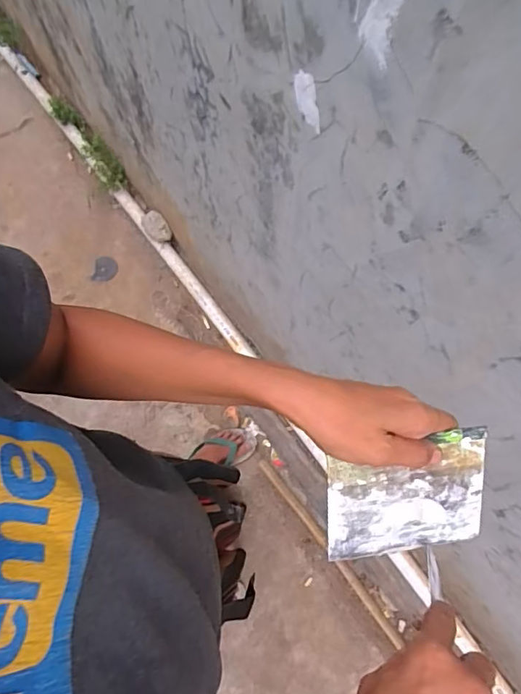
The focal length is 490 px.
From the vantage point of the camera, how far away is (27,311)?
0.299 metres

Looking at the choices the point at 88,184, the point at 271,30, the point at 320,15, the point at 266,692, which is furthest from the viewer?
the point at 88,184

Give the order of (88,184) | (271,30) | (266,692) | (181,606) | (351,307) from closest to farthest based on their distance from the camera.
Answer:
(181,606) < (271,30) < (351,307) < (266,692) < (88,184)

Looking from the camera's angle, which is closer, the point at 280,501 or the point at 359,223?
the point at 359,223

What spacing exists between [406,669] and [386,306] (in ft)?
1.519

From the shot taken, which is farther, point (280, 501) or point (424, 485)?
point (280, 501)

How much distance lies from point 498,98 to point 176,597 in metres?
0.401

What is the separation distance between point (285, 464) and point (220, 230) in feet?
2.185

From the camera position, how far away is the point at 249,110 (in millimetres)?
658

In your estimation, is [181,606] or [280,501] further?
[280,501]

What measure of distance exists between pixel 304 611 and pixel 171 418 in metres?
0.622

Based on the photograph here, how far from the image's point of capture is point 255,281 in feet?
3.513

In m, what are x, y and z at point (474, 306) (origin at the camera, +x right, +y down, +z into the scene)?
(0.212, -0.040, 0.482)

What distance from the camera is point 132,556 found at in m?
0.268

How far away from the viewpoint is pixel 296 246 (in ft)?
2.570

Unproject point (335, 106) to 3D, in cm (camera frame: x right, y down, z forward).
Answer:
(7.6, -24.4, 49.3)

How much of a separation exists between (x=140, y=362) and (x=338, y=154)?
335mm

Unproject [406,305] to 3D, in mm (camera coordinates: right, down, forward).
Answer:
(178, -51, 596)

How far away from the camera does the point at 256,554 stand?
4.182 feet

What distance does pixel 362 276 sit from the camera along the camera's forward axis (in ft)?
2.137

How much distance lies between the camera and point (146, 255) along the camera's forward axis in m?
1.616

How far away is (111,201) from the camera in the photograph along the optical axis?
1.679m

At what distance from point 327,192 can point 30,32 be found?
1699 mm
